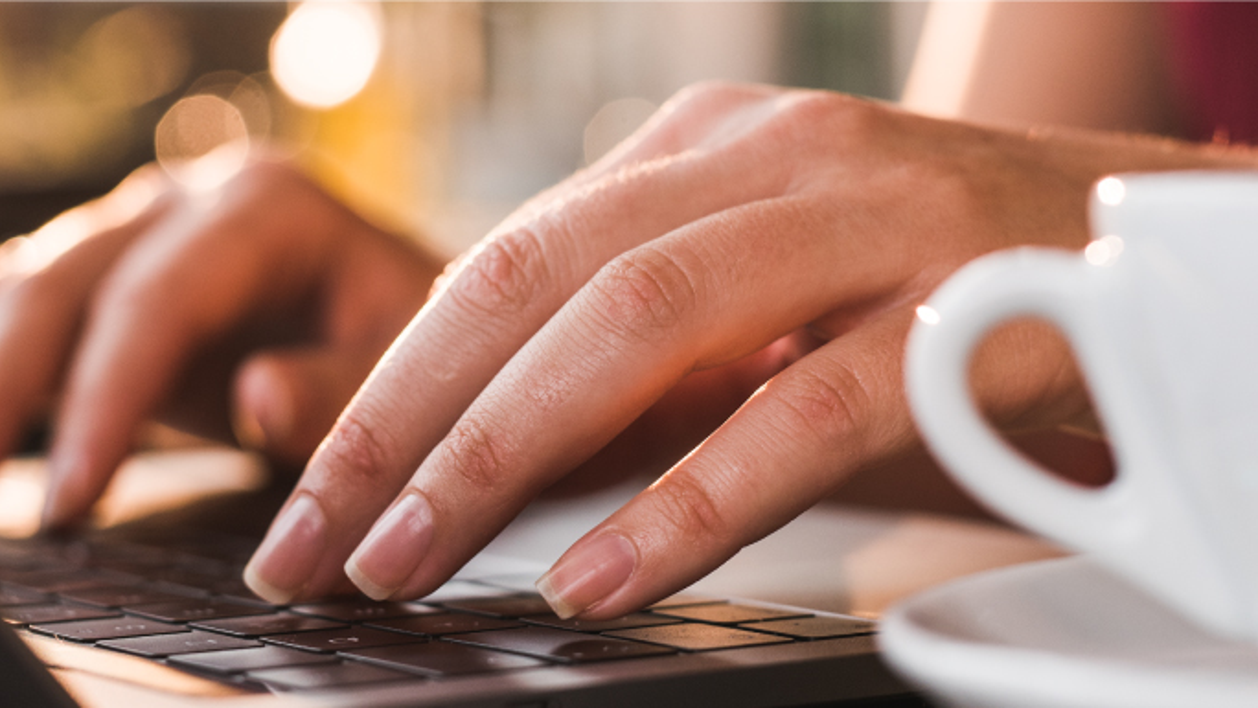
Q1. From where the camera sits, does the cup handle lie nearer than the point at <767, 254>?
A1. yes

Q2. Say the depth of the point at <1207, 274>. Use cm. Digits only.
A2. 27.0

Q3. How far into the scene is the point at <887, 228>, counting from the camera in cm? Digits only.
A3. 40.2

